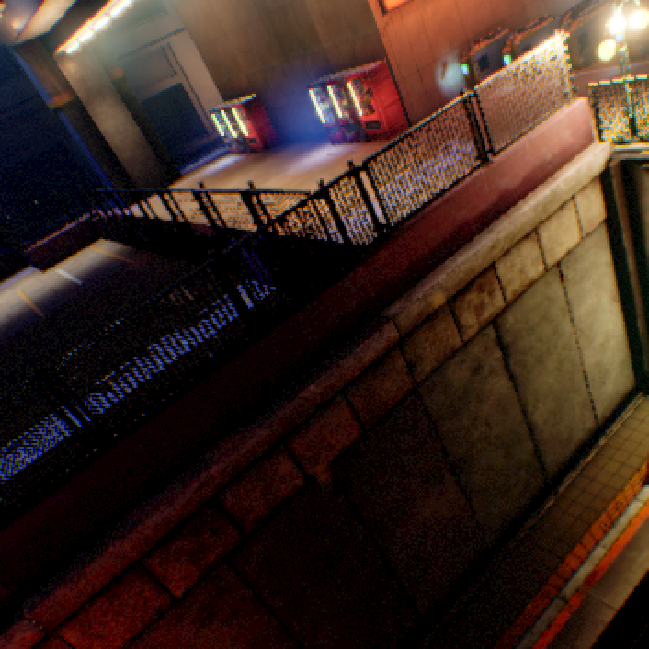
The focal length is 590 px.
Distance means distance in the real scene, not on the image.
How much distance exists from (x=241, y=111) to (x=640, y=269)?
730 inches

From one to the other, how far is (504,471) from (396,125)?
11725mm

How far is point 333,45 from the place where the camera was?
19.7 metres

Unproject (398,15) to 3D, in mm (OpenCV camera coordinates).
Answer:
(2292, -8921, 17934)

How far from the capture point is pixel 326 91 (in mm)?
19906

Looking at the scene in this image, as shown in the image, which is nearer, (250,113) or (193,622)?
(193,622)

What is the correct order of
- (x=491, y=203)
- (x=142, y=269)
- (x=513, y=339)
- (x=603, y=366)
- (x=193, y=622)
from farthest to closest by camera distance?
1. (x=142, y=269)
2. (x=603, y=366)
3. (x=513, y=339)
4. (x=491, y=203)
5. (x=193, y=622)

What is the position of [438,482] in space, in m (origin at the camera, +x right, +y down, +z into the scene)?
(2.16, 2.97, 10.53)

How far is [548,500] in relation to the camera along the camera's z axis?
12.3 meters

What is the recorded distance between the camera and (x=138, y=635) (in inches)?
312

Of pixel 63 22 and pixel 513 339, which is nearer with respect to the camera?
pixel 513 339

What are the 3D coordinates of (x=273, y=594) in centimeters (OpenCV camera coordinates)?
(-76, 425, 899)

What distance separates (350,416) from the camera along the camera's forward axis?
360 inches

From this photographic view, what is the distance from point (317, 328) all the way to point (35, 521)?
431 cm

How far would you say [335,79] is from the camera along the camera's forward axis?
63.2ft

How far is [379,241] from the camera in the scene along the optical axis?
917cm

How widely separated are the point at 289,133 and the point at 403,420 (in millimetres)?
18117

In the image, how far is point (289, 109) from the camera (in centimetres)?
2404

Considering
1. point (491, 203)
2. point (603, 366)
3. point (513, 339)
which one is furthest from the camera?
point (603, 366)

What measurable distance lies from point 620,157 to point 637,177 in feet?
1.80

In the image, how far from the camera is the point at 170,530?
7707 mm

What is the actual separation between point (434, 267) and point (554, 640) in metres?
7.06

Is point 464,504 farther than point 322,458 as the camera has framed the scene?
Yes
